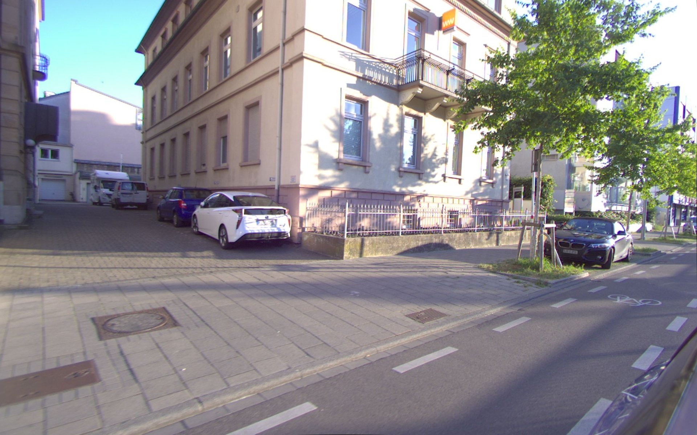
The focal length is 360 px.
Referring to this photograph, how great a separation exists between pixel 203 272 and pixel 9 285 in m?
2.70

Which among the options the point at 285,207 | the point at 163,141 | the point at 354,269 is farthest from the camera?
the point at 163,141

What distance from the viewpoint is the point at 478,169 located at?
16.6m

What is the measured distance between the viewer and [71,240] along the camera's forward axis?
9.19 meters

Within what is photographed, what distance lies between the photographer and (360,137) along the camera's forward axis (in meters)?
12.2

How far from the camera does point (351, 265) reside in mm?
8101

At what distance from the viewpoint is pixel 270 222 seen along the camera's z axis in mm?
9518

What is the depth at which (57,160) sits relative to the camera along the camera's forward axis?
4315 cm

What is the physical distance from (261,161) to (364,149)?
3593 mm

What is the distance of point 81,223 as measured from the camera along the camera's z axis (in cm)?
1286

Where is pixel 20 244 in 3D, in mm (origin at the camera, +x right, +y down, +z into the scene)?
(-7534, 688, 8386)

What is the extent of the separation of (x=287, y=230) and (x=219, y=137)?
820 cm

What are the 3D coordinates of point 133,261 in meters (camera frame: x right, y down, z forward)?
(-4.30, 0.96, 7.38)

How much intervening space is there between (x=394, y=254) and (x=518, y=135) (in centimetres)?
422

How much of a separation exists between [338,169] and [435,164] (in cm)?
498

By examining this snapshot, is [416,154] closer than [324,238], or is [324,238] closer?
[324,238]

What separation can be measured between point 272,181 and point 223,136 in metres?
5.55

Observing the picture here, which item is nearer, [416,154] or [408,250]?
[408,250]

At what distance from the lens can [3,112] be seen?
10384mm

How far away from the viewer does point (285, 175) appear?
11.3 m

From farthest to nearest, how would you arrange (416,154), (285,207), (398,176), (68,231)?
1. (416,154)
2. (398,176)
3. (68,231)
4. (285,207)

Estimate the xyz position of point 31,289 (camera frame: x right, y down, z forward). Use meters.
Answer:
(-4.48, 1.06, 5.17)

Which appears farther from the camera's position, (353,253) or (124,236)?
(124,236)
